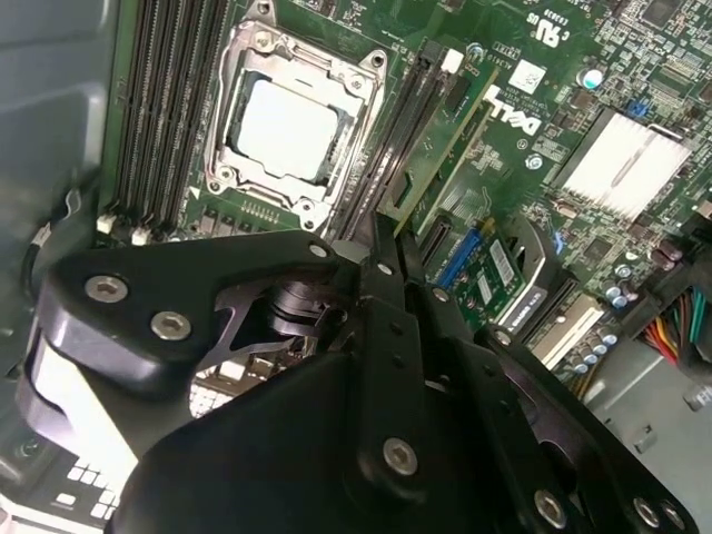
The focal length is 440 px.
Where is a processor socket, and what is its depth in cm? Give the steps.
Location: (295, 111)
Edge pixels: (263, 201), (312, 46)
Apparent span = √((312 - 263)² + (201 - 46)²) = 163 px
Physical span ≈ 8.3 cm
Depth = focal length × physical span / apparent span = 440 × 8.3 / 163 = 22.4 cm
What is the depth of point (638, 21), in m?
0.19
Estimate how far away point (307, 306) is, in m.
0.12
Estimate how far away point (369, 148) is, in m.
0.23
